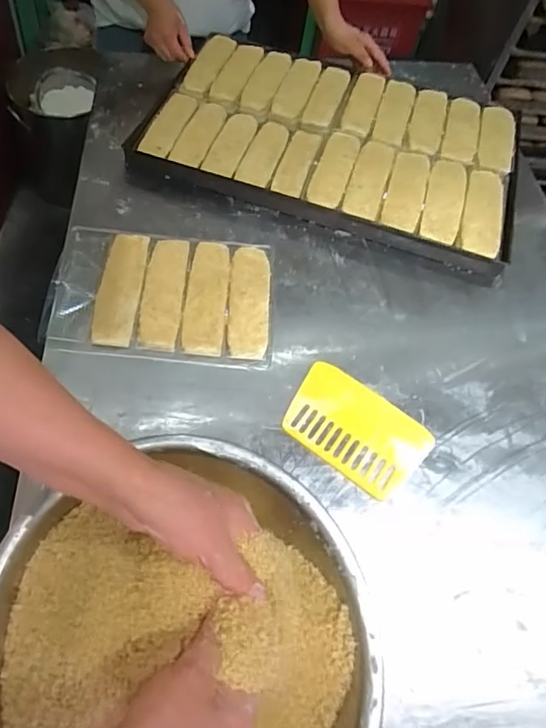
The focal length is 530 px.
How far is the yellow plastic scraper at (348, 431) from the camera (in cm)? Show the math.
Opposite edges: (297, 390), (413, 472)
Actual size ≈ 17.3 cm
Apparent size = √((413 − 297)² + (472 − 390)²) = 142 px
Distance from the camera = focal length × actual size / apparent size = 530 × 17.3 / 142 = 64.6 cm
